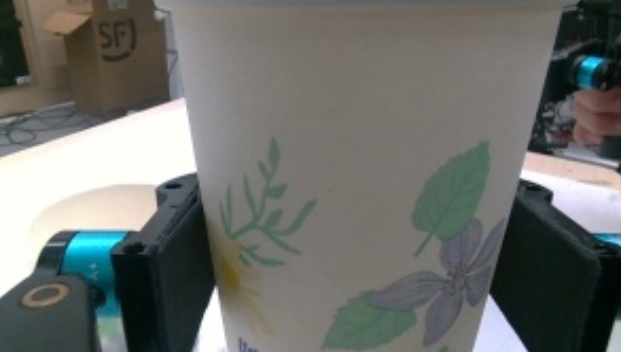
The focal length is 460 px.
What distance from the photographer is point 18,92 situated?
247.4 cm

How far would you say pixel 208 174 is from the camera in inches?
3.00

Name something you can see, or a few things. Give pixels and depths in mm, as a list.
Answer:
- paper cup (367, 189): 64 mm

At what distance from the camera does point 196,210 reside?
0.276 ft

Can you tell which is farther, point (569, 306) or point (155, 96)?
point (155, 96)

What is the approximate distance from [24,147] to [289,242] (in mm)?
2395

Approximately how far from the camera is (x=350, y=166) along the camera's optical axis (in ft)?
0.206

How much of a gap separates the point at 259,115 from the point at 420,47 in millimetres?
23

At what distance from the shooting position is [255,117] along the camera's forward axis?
0.064 meters

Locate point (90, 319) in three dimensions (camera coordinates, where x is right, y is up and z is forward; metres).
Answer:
(-0.029, -0.019, 0.060)

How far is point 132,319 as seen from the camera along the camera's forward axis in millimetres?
73

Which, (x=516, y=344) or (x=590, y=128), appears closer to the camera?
(x=516, y=344)

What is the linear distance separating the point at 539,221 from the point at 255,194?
0.050m

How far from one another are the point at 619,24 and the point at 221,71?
29.0 centimetres

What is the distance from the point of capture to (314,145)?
0.062 meters

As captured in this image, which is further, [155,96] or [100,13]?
[155,96]

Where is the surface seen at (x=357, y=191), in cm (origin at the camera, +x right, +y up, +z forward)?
(0.6, -0.2, 6.4)

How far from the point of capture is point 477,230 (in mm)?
73
